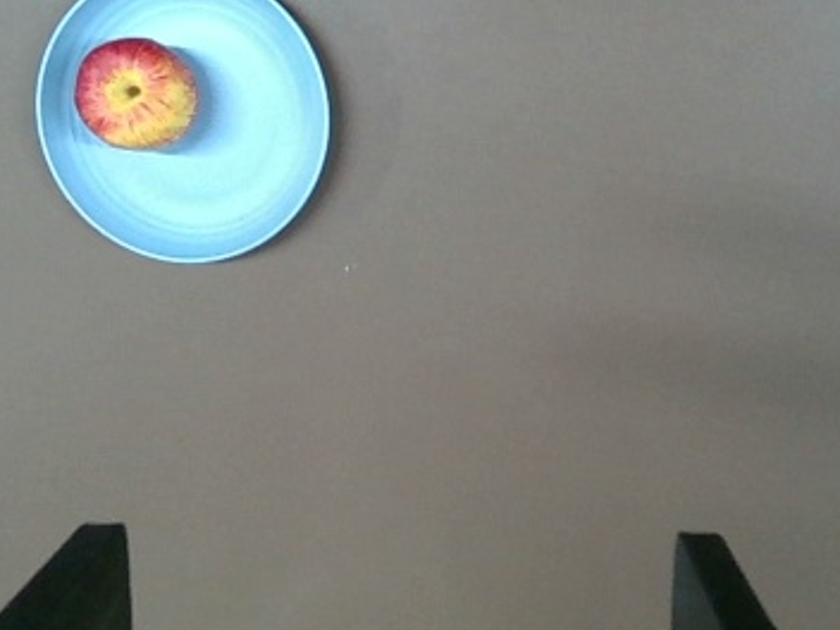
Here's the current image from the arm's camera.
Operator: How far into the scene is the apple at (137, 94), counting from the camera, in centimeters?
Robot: 56.9 centimeters.
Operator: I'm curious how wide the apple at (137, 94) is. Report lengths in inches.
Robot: 2.8 inches.
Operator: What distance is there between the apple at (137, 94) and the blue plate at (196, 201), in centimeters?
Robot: 9.7 centimeters.
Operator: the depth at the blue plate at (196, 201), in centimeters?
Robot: 64.1 centimeters.
